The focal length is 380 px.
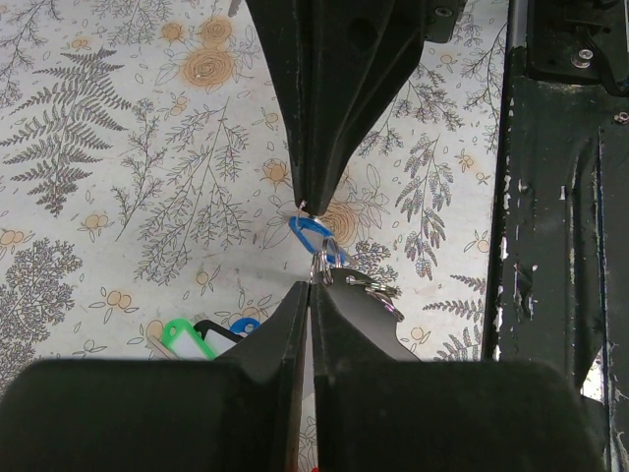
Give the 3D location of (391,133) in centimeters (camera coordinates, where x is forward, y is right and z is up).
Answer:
(28.0, 5.5, 7.9)

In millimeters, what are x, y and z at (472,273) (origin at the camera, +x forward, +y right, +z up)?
(240, 98, -21)

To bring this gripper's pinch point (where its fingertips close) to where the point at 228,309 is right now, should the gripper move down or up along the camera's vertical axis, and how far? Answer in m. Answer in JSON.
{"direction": "down", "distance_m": 0.024}

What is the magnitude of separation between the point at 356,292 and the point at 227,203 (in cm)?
14.3

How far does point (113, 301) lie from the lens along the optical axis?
0.244m

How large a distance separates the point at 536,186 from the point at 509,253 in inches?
2.14

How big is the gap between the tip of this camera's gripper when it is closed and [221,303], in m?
0.109

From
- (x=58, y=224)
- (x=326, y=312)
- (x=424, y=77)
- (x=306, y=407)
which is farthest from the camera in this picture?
(x=424, y=77)

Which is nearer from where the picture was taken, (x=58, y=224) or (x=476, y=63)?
(x=58, y=224)

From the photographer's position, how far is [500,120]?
0.284 m

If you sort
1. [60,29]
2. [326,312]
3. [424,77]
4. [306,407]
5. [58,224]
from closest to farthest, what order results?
[326,312] < [306,407] < [58,224] < [424,77] < [60,29]

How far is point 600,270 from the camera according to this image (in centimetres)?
23.4

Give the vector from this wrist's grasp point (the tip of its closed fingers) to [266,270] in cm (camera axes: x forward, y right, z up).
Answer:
(9.8, -2.8, -0.1)

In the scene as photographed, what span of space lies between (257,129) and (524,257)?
206 millimetres

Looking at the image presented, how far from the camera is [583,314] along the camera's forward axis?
0.226m

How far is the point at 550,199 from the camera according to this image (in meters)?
0.254

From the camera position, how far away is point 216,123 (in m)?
0.291

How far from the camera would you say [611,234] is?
241 mm

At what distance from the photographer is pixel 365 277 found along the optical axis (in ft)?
0.511

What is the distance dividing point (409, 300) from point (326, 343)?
0.159 meters

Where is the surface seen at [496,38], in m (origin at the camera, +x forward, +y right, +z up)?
(0.309, 0.147, 0.165)

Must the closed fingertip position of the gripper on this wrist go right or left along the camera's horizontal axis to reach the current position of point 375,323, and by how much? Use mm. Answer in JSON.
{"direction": "right", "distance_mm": 28}

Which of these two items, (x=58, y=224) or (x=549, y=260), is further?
(x=58, y=224)

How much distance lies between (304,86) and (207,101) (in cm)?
20.7

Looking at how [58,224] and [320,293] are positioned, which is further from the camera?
[58,224]

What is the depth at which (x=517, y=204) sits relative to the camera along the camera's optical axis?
255mm
